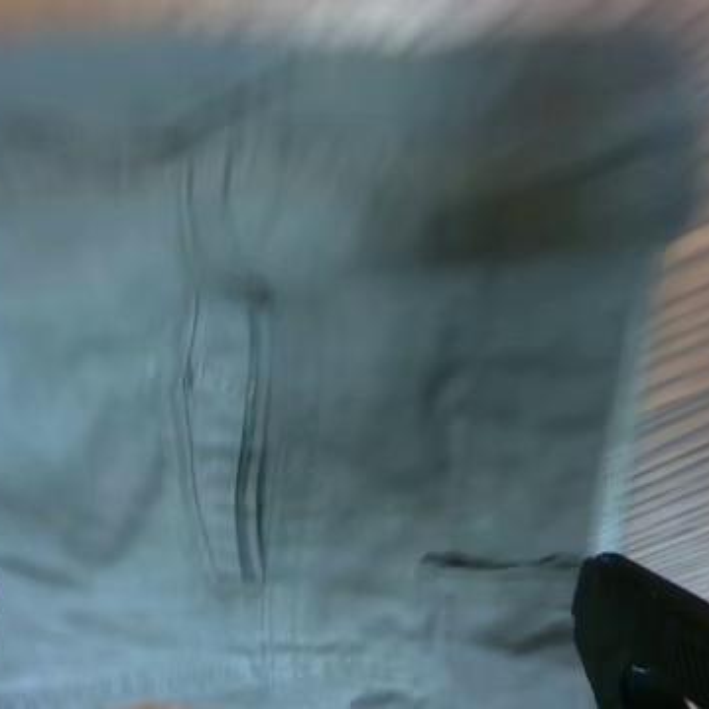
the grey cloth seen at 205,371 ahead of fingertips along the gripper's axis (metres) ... 0.133
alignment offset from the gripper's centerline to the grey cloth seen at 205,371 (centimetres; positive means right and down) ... (-2.8, 3.0)
